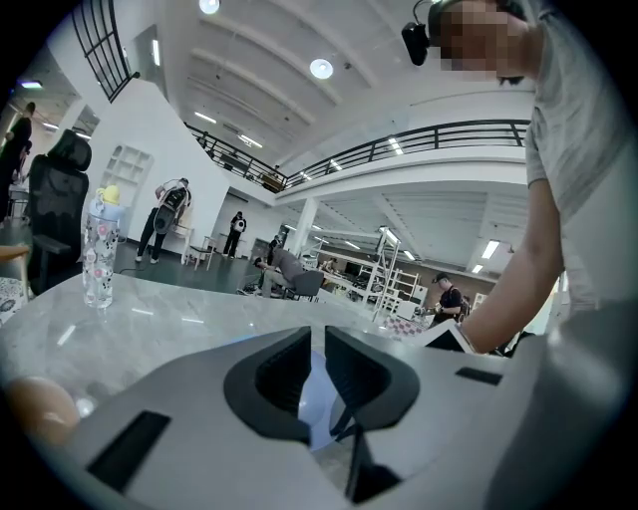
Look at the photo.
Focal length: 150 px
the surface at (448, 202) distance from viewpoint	2.1 metres
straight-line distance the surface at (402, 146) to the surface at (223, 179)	3.8 metres
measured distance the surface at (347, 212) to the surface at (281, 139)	5.2 metres
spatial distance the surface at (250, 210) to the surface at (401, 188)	4.9 metres
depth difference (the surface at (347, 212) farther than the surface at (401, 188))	2.4 metres
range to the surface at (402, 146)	2.2 metres
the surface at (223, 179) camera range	3.0 metres
